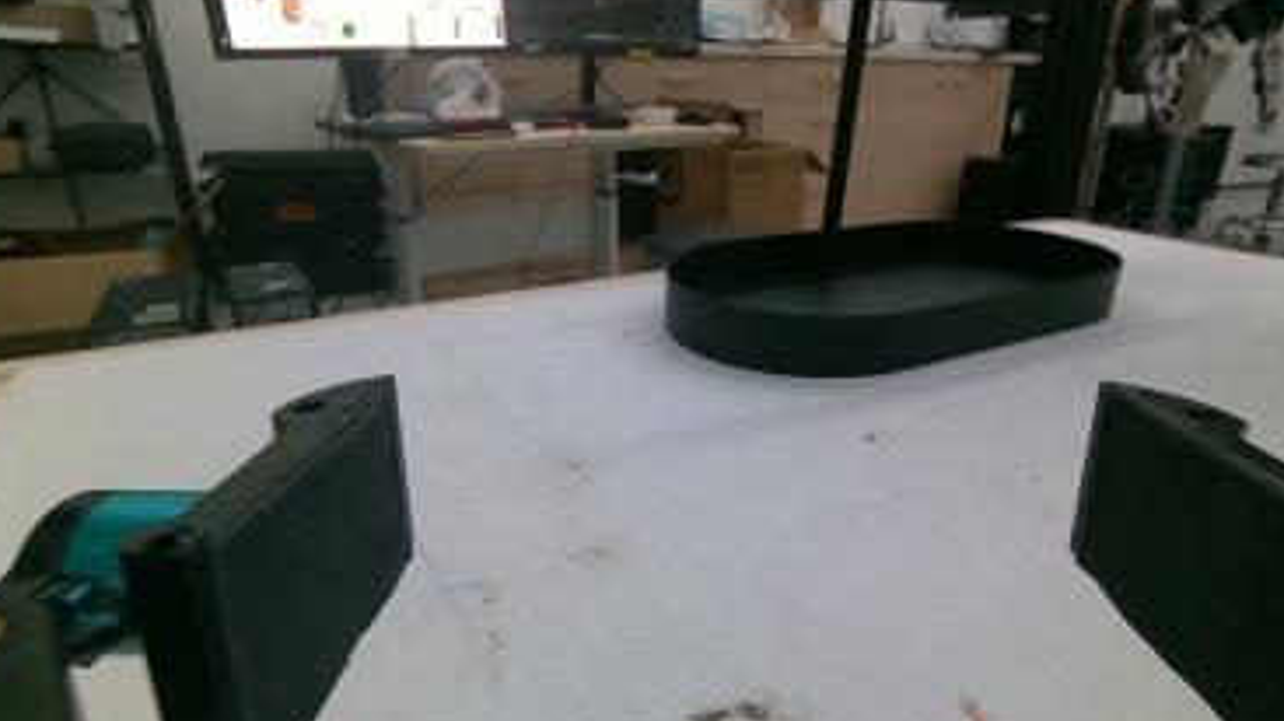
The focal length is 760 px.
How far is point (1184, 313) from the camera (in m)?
0.501
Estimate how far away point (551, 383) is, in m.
0.365
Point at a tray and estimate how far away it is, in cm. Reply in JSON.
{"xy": [883, 327], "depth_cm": 36.1}
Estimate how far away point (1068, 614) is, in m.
0.211
